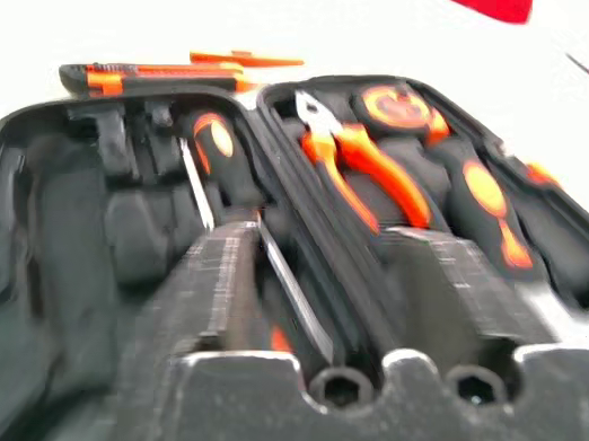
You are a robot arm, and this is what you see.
- Guess how far the point at [539, 249] is from the lens.
- 21.8cm
- Looking at this photo, what's the depth of the point at [454, 60]?
- 47.6cm
- Range to the point at [212, 168]?
- 24.1cm
- Tell me how far it is between the point at [45, 161] and the point at [212, 168].
- 9.1cm
- Tell me if the point at [33, 181] is nearer to the camera than 17cm.
- No
- How much extra depth does the point at [45, 161] have over the point at [201, 220]?
- 3.4cm
- Compute the depth of the point at [73, 130] in camera coordinates.
- 26.2cm
